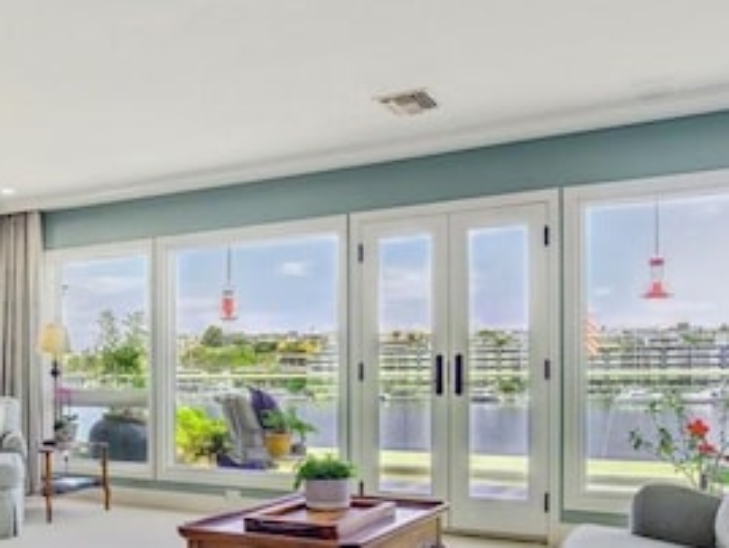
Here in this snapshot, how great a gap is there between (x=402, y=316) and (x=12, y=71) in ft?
8.91

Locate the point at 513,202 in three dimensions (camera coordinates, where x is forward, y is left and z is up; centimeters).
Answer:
(513, -88, 41)

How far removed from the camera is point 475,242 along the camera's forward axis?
5245 mm

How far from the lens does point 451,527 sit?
512cm

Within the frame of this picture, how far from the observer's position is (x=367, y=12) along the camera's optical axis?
3.44 metres

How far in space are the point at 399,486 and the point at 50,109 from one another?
3.08 metres

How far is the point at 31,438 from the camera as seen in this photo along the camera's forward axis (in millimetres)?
6533

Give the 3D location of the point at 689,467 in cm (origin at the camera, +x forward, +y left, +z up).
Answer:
(460, -176, -107)

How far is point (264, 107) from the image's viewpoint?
458cm

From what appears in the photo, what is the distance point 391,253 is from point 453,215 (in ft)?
1.58

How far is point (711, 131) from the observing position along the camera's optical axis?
15.4ft

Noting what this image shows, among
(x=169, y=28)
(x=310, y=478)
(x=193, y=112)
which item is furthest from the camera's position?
(x=193, y=112)

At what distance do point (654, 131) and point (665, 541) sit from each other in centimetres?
273

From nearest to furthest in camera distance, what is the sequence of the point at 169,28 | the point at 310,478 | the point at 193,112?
the point at 310,478 → the point at 169,28 → the point at 193,112

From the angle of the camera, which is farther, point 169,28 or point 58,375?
point 58,375

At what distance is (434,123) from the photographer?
196 inches

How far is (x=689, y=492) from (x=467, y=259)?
260 centimetres

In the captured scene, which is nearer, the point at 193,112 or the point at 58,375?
the point at 193,112

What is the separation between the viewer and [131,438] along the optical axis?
637 centimetres

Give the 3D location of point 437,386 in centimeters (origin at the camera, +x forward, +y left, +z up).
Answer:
(524, -45, -72)

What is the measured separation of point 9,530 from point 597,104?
4208 mm

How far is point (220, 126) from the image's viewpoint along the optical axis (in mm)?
4905

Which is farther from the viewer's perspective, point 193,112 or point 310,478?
point 193,112
